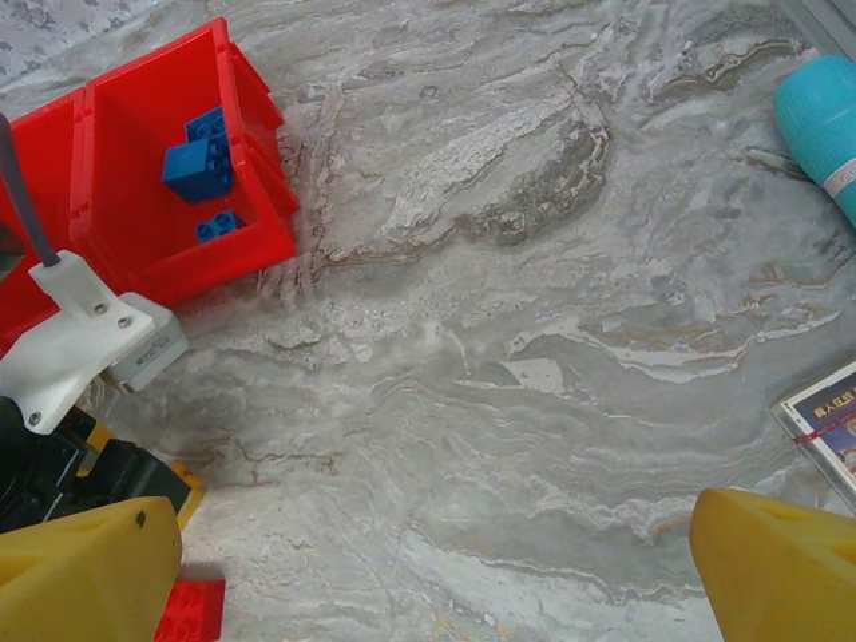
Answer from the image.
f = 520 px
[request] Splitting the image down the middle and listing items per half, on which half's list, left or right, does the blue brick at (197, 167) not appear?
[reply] Right.
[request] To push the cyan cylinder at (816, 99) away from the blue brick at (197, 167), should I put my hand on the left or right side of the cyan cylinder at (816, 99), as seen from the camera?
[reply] Left.
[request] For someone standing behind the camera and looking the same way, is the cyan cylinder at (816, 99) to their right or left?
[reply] Right.
